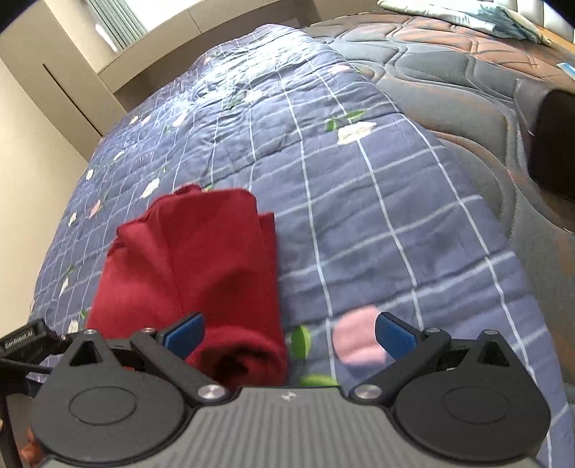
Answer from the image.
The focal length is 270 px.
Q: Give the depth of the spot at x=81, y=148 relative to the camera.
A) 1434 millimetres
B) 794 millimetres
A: A) 1434 millimetres
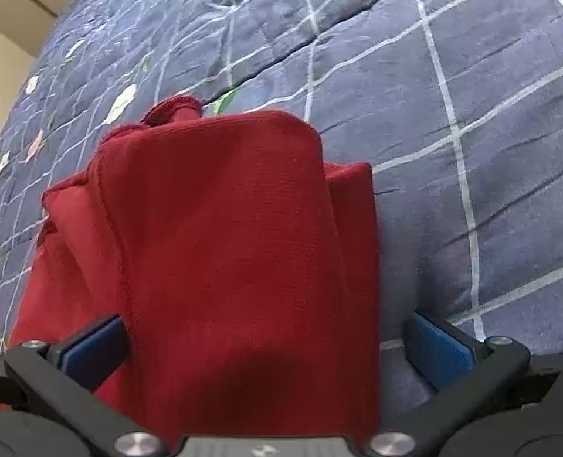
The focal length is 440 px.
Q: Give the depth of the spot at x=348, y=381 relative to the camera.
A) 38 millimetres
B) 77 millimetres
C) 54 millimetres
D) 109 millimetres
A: D) 109 millimetres
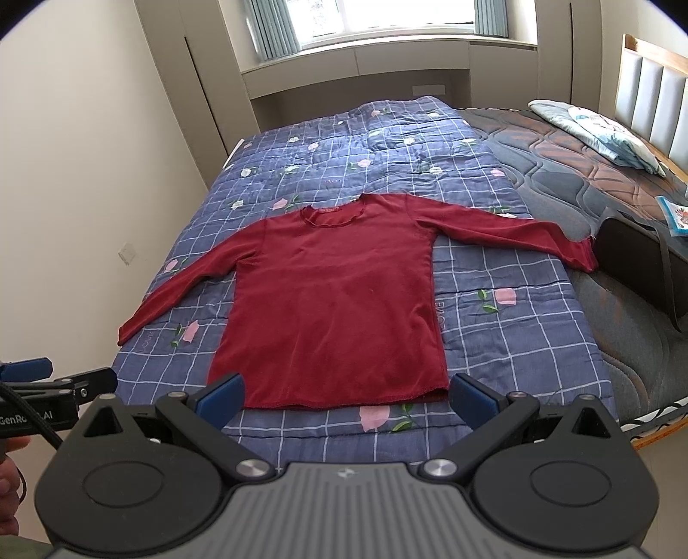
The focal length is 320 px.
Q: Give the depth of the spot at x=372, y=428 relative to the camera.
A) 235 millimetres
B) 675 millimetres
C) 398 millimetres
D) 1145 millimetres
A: C) 398 millimetres
